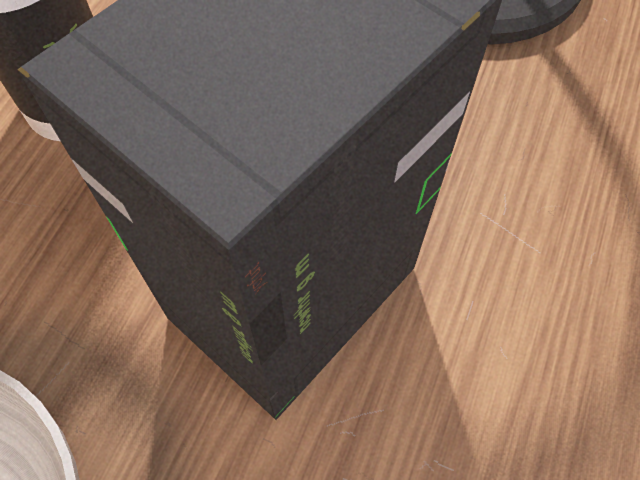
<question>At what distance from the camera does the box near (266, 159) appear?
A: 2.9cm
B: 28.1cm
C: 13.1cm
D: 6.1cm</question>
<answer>C</answer>
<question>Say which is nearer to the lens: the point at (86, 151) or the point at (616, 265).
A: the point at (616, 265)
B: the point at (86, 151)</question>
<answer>B</answer>
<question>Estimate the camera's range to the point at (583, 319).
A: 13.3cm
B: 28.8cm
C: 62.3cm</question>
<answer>B</answer>
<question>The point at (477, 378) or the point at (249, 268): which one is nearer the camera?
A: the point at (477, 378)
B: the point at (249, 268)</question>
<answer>B</answer>
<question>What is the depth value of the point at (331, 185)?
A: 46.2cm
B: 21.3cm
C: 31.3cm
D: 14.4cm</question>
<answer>D</answer>
